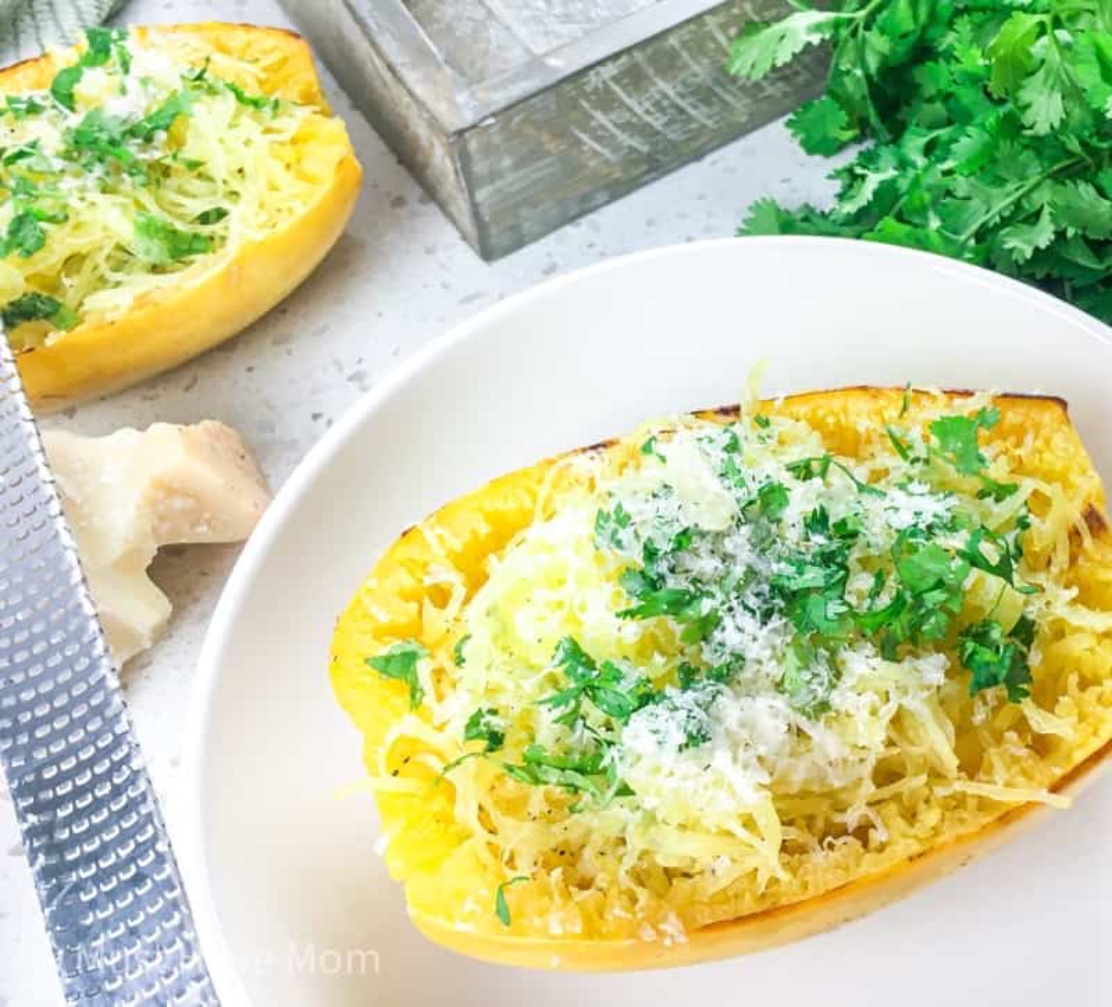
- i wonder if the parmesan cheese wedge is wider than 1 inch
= yes
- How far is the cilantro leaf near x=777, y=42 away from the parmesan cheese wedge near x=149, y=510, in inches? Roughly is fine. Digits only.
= 9
